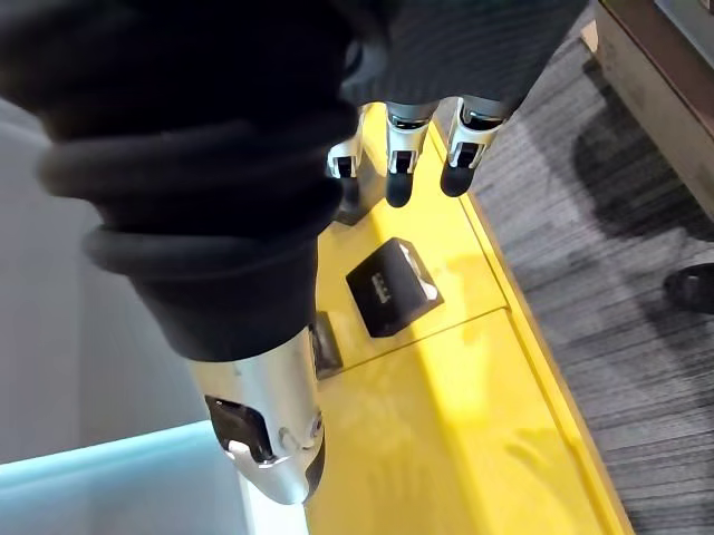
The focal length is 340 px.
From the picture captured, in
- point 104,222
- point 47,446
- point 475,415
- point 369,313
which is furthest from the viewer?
point 47,446

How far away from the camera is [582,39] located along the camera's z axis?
0.578 m

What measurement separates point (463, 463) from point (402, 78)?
1.446 feet

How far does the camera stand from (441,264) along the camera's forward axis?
17.74 inches

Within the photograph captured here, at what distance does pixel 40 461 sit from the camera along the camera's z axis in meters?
0.608

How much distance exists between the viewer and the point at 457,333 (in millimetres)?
425

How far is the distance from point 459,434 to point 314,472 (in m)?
0.389

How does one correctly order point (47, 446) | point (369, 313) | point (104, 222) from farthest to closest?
1. point (47, 446)
2. point (369, 313)
3. point (104, 222)

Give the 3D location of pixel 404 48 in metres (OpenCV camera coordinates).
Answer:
(0.010, -0.043, 0.062)

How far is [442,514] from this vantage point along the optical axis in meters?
0.412

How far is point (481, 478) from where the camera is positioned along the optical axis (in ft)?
1.276

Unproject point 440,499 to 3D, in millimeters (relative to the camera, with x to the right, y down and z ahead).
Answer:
(112, 270, 415)

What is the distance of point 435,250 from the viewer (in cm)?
45.7

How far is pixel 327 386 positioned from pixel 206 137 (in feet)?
1.771

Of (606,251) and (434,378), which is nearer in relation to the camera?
(434,378)

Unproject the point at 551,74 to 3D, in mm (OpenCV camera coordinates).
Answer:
(368, -375, 610)

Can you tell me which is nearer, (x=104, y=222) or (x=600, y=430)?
(x=104, y=222)

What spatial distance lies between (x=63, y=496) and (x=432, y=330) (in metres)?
0.742

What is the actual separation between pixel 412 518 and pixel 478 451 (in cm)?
13.4

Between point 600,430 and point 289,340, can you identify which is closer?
point 289,340

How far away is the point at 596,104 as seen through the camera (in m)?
0.560

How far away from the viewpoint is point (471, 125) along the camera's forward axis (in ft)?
0.409

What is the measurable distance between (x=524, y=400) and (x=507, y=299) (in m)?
0.117
